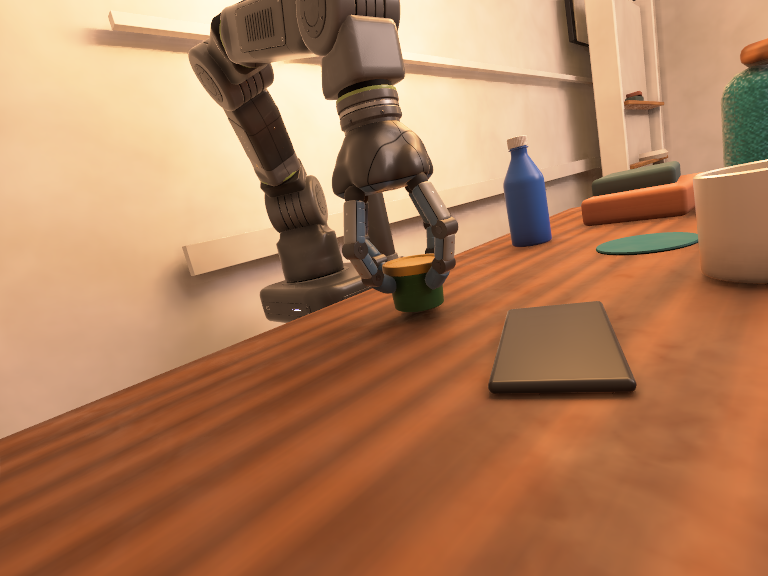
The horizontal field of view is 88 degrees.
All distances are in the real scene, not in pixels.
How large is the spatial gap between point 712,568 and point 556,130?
297.4 centimetres

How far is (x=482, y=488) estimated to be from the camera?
162mm

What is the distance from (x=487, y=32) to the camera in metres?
2.10

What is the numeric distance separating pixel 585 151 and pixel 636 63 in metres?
0.73

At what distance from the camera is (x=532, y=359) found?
0.25 m

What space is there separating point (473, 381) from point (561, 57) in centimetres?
316.1

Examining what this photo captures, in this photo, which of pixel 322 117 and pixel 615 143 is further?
pixel 615 143

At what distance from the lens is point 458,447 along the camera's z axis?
19.1 cm

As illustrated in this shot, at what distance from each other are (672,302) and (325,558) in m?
0.30

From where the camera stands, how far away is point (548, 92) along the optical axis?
2.58 metres

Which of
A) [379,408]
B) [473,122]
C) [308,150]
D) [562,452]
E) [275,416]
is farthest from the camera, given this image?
[473,122]

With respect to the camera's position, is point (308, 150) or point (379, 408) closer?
point (379, 408)

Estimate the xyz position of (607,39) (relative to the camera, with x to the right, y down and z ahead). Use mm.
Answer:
(1376, -1530, 2460)

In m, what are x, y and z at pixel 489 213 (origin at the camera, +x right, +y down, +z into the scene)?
(0.556, -0.393, 2.107)

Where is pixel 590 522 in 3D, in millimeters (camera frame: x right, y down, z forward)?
(70, 80, 136)

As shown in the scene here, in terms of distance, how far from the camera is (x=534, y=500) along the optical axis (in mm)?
150

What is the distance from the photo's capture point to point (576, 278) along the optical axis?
0.43m

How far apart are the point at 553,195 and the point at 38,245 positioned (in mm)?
2611

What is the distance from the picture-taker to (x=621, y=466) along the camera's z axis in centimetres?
15.7

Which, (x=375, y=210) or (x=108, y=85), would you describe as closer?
(x=375, y=210)

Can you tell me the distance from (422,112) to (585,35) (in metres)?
1.81

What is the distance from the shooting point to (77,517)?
20.3 centimetres

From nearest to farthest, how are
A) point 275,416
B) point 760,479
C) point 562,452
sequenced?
point 760,479 < point 562,452 < point 275,416
